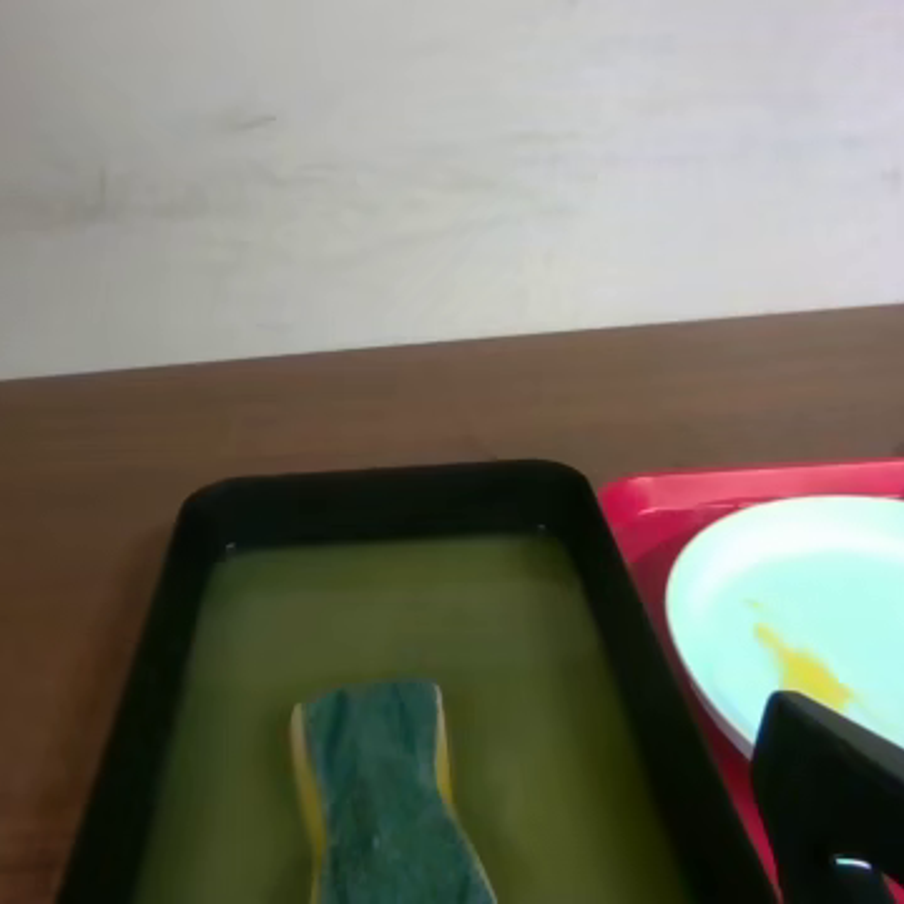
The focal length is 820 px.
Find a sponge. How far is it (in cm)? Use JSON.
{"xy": [392, 852], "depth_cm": 23.3}
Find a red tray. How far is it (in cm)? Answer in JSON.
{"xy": [661, 505], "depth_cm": 41.1}
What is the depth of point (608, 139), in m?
0.562
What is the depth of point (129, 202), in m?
0.567
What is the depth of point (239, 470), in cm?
48.6
